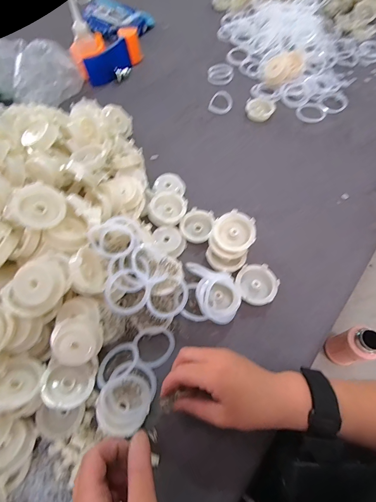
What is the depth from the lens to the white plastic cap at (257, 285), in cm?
36.0
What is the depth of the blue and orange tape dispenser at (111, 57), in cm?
60.9
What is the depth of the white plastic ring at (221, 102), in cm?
55.3
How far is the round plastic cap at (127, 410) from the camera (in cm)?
29.0
